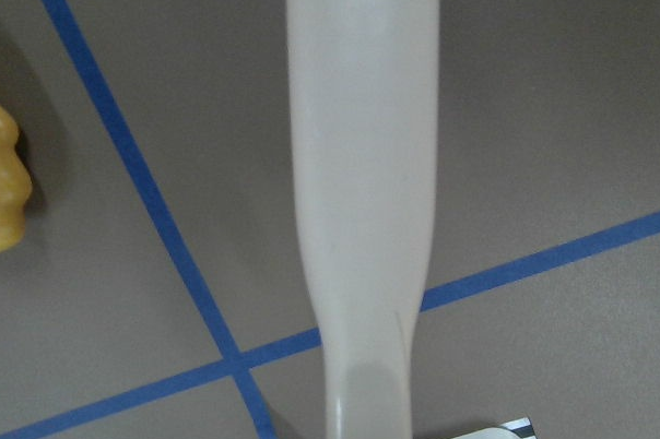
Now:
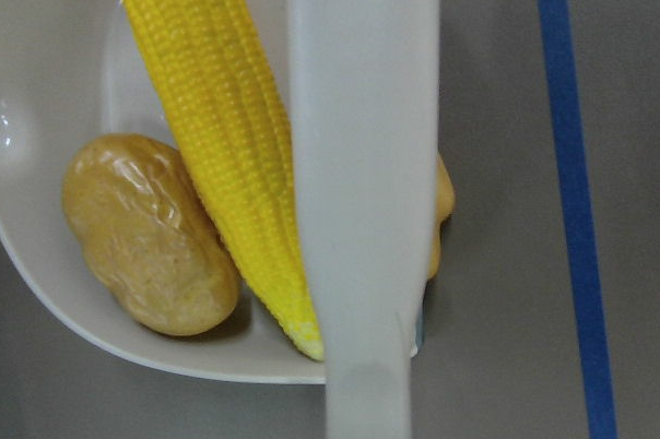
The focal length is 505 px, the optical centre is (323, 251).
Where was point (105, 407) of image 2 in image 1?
out of view
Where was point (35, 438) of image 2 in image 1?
out of view
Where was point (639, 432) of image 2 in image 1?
[177, 192]
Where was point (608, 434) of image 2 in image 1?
[157, 201]
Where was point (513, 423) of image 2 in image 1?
[91, 219]
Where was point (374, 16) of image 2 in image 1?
moved
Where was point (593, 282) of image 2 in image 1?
[97, 74]
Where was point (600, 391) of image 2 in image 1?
[139, 168]
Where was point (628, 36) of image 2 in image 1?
out of view
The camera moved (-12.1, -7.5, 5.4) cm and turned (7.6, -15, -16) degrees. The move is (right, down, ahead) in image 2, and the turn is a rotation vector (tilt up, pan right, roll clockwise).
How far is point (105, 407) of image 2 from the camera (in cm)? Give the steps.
Same point in image 1: out of view, so can't triangulate
Depth by eye ≈ 30.1 cm
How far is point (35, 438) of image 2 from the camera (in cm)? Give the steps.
Same point in image 1: out of view, so can't triangulate
Depth by eye ≈ 32.9 cm
